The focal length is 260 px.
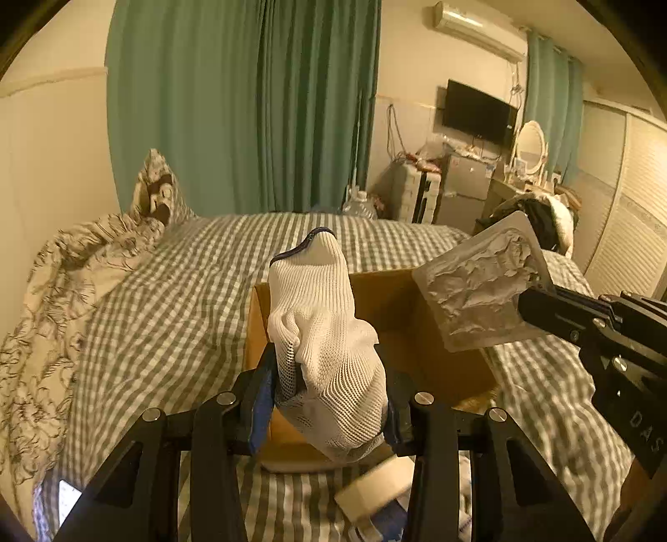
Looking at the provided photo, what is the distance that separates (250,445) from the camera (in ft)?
0.208

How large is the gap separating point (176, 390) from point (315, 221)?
46.8 centimetres

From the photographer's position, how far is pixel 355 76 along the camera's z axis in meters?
1.555

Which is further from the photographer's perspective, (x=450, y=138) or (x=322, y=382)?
(x=450, y=138)

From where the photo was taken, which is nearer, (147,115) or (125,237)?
(125,237)

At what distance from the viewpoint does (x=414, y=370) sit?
1.021 ft

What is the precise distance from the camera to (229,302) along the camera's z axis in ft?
1.279

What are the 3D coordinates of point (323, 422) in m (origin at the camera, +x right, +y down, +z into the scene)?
(0.000, 0.050, 0.085)

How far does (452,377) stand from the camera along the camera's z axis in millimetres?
246

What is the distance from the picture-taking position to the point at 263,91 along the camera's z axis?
157.9cm

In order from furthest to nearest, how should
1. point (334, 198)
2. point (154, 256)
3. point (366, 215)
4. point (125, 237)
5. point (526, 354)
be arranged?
point (334, 198)
point (366, 215)
point (154, 256)
point (125, 237)
point (526, 354)

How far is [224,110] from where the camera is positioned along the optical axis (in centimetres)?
114.9

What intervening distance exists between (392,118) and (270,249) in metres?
1.888

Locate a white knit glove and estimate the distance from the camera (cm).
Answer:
(325, 333), 10.3 cm

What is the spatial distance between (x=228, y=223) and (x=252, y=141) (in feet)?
5.173

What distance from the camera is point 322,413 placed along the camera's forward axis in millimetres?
84

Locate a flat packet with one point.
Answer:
[483,287]

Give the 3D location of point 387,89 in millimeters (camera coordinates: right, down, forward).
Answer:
(509, -1576, 1572)

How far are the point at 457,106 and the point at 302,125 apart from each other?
1.307 m
